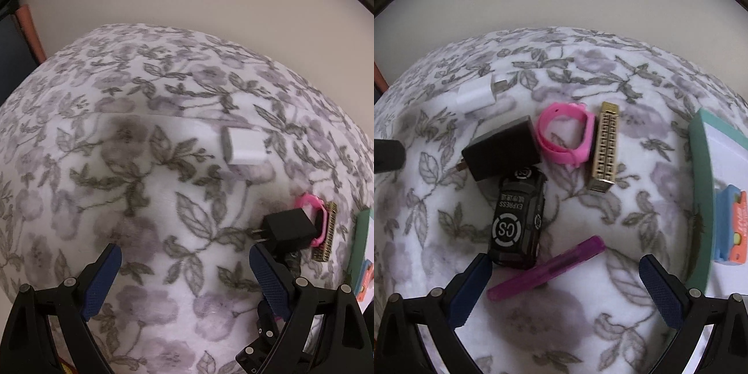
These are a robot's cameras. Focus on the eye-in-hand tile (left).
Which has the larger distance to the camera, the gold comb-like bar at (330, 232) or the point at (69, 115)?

point at (69, 115)

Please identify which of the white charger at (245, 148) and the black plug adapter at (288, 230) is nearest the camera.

black plug adapter

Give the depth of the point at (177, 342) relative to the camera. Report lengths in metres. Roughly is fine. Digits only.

0.14

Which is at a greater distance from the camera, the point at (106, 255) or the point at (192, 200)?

point at (192, 200)

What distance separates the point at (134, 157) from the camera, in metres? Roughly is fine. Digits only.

0.20

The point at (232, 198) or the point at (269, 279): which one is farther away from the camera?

point at (232, 198)

